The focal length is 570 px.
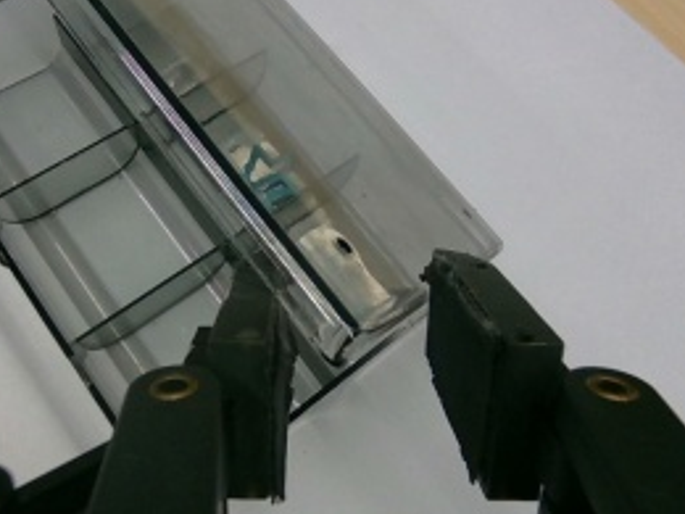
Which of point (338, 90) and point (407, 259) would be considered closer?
point (338, 90)

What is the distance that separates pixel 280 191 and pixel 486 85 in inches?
4.50

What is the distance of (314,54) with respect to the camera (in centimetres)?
21.4

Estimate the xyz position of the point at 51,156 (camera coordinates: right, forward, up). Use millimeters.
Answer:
(-117, 224, 40)

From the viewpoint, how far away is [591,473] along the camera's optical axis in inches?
2.53

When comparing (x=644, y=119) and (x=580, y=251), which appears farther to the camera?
(x=644, y=119)

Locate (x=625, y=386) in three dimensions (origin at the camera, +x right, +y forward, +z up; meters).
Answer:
(0.036, 0.075, -0.016)

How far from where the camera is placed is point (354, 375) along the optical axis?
0.215 m

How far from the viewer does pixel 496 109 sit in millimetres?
270

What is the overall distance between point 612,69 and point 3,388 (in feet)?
0.994

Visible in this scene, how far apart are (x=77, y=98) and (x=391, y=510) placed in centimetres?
20.4

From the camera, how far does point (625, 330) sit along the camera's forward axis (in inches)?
9.48

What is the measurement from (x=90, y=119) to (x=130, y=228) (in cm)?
5.3

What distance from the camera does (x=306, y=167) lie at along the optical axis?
24.1 cm

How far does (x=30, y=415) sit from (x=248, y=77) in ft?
0.510

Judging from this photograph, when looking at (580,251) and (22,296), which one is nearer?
(22,296)

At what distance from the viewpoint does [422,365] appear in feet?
0.726

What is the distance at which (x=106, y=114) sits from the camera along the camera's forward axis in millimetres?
235

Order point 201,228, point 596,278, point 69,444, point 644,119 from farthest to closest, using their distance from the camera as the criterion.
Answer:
point 644,119, point 596,278, point 201,228, point 69,444

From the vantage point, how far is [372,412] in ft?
0.694

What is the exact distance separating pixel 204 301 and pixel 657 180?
0.211 metres

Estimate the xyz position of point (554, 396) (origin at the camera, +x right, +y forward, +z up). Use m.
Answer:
(0.028, 0.077, -0.019)

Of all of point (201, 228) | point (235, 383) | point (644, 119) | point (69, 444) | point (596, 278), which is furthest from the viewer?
point (644, 119)
